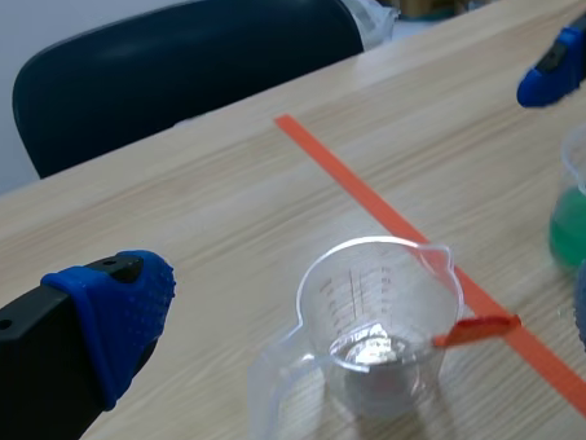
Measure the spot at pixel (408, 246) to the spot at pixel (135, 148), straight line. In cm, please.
37.4 centimetres
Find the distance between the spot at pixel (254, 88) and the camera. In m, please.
0.693 metres
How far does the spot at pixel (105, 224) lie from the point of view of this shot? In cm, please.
48.9 centimetres
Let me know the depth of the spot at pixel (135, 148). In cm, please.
57.5 centimetres
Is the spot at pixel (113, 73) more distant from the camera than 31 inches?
No
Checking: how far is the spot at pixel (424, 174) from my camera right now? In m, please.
0.479 metres
